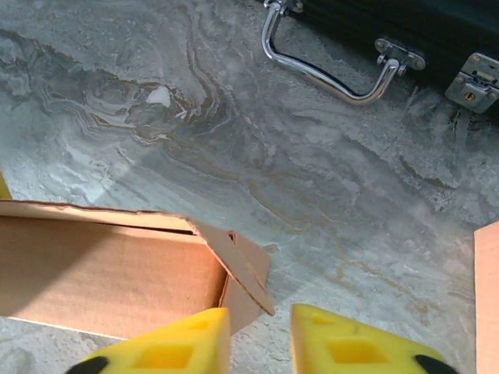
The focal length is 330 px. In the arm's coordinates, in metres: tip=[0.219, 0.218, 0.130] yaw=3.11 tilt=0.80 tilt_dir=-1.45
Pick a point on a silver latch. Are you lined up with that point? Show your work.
Silver latch: at (480, 79)
Where the gripper would land, going straight down: (291, 318)
Offset right in the image ≈ 0.121 m
Offset up in the image ≈ 0.129 m
Image right, in the arm's axes = (cos(yaw), sin(yaw)) = (cos(3.11), sin(3.11)) = (-1.000, 0.032)
Image up, in the arm's axes = (-sin(yaw), cos(yaw)) = (-0.032, -1.000)
Move = offset right × image right + offset up × image up = 0.121 × (-1.000, 0.032) + 0.129 × (-0.032, -1.000) = (-0.125, -0.125) m
Target = tip + move = (0.219, 0.218) + (-0.125, -0.125) = (0.094, 0.093) m
Length of the move = √((-0.125)² + (-0.125)²) = 0.177 m
Lined up (within 0.02 m)? 0.177 ≥ 0.02, so no
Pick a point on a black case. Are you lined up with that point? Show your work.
Black case: at (390, 18)
Where the gripper would land, going straight down: (291, 318)
Offset right in the image ≈ 0.075 m
Offset up in the image ≈ 0.170 m
Image right, in the arm's axes = (cos(yaw), sin(yaw)) = (cos(3.11), sin(3.11)) = (-1.000, 0.032)
Image up, in the arm's axes = (-sin(yaw), cos(yaw)) = (-0.032, -1.000)
Move = offset right × image right + offset up × image up = 0.075 × (-1.000, 0.032) + 0.170 × (-0.032, -1.000) = (-0.080, -0.168) m
Target = tip + move = (0.219, 0.218) + (-0.080, -0.168) = (0.139, 0.050) m
Length of the move = √((-0.080)² + (-0.168)²) = 0.186 m
Lined up (within 0.02 m)? 0.186 ≥ 0.02, so no
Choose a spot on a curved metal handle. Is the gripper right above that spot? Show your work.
Curved metal handle: at (324, 76)
Where the gripper would land, going straight down: (291, 318)
Offset right in the image ≈ 0.035 m
Offset up in the image ≈ 0.163 m
Image right, in the arm's axes = (cos(yaw), sin(yaw)) = (cos(3.11), sin(3.11)) = (-1.000, 0.032)
Image up, in the arm's axes = (-sin(yaw), cos(yaw)) = (-0.032, -1.000)
Move = offset right × image right + offset up × image up = 0.035 × (-1.000, 0.032) + 0.163 × (-0.032, -1.000) = (-0.040, -0.162) m
Target = tip + move = (0.219, 0.218) + (-0.040, -0.162) = (0.179, 0.056) m
Length of the move = √((-0.040)² + (-0.162)²) = 0.167 m
Lined up (within 0.02 m)? 0.167 ≥ 0.02, so no
